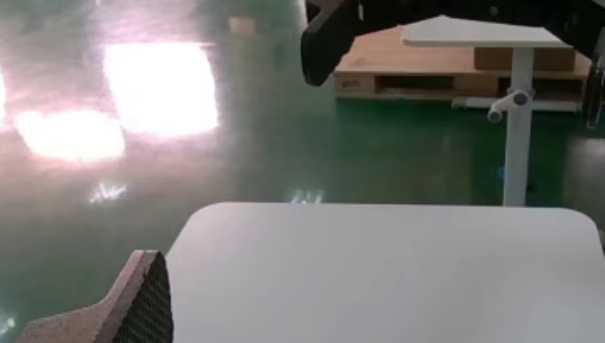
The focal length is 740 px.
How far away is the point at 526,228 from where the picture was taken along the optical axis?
1.010 metres

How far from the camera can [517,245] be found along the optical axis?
0.973m

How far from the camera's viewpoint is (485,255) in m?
0.953

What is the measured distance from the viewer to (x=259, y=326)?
837 millimetres

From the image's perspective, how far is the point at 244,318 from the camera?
0.848 meters

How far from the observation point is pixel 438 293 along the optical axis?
2.914ft

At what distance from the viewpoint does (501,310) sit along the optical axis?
0.858 m

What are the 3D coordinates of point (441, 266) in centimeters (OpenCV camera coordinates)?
(18.0, 12.3, 93.3)

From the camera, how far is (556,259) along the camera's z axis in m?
0.947

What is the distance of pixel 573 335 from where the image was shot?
81.7 cm
